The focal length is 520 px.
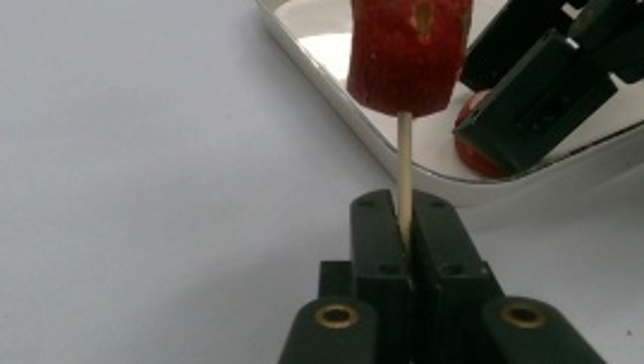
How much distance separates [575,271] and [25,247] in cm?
15.9

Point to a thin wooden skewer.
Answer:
(405,156)

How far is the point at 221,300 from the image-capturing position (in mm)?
139

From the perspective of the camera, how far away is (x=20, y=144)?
0.565ft

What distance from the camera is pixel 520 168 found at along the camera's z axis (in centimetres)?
14.9

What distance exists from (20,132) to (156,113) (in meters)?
0.044

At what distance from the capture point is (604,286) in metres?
0.150

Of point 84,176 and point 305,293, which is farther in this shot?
point 84,176

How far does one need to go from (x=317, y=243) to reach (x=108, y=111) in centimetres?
9.1

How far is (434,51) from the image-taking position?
0.244 feet

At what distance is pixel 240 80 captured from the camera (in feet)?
0.673

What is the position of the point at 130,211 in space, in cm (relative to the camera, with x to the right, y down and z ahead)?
(-5.7, 0.9, 15.7)

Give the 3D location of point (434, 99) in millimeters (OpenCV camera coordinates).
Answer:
(17, -12, 79)

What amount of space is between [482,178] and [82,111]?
0.460 feet

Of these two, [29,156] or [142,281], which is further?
[29,156]

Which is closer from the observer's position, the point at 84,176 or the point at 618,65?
the point at 618,65

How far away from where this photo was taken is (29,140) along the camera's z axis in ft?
0.572

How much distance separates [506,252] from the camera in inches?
6.16
